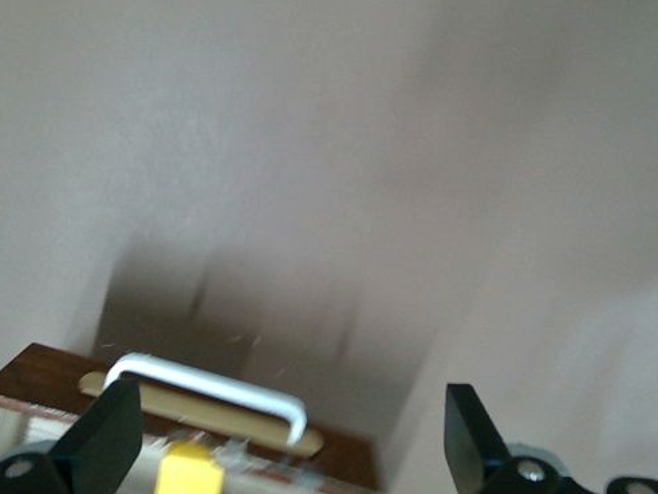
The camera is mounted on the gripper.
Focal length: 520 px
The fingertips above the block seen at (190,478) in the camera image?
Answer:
Yes.
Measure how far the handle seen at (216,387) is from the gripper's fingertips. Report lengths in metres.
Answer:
Straight-line range from the fingertips to the handle seen at (216,387): 0.287 metres.
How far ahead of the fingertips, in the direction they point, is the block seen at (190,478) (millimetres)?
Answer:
The approach-axis offset between the TCP and the block seen at (190,478) is 244 millimetres.
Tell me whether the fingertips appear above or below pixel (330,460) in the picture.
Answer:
The fingertips appear above pixel (330,460) in the picture.
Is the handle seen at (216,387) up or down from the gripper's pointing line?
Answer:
For pointing at the handle seen at (216,387), the required vertical shift in gripper coordinates is down.
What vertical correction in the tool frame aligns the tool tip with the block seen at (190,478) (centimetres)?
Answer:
For the arm to point straight at the block seen at (190,478), its up/down shift in the gripper's frame is 19.5 centimetres down.
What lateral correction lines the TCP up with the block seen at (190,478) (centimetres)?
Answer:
The TCP must translate sideways to align with the block seen at (190,478), by 10.5 centimetres to the left.
